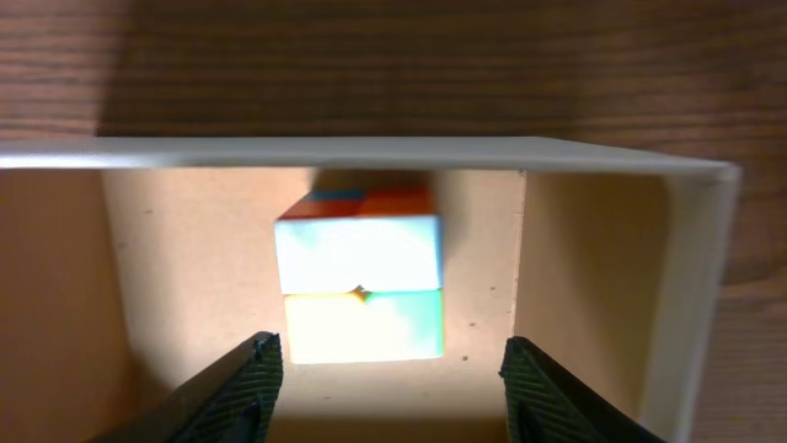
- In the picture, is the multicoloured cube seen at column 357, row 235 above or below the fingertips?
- In the picture, the multicoloured cube seen at column 357, row 235 is above the fingertips.
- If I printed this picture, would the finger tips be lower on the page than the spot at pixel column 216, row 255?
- Yes.
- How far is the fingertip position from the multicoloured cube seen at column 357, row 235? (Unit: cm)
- Around 4.1 cm, I'd say.
